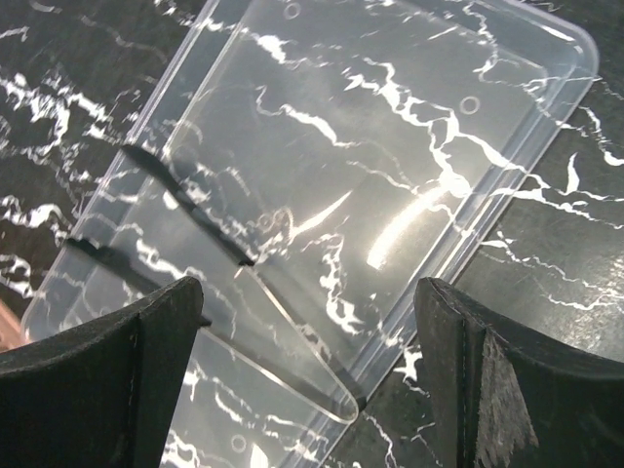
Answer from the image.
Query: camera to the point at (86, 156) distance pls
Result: From where the picture was taken, the point at (86, 156) is about 35.2cm away.
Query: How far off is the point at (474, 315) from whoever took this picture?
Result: The distance between the lens and the point at (474, 315) is 10.1cm.
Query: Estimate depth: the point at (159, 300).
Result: The distance from the camera to the point at (159, 300) comes out to 11.7cm.
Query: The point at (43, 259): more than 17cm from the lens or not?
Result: Yep
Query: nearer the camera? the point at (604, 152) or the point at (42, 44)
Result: Of the point at (604, 152) and the point at (42, 44), the lower depth value goes to the point at (604, 152).
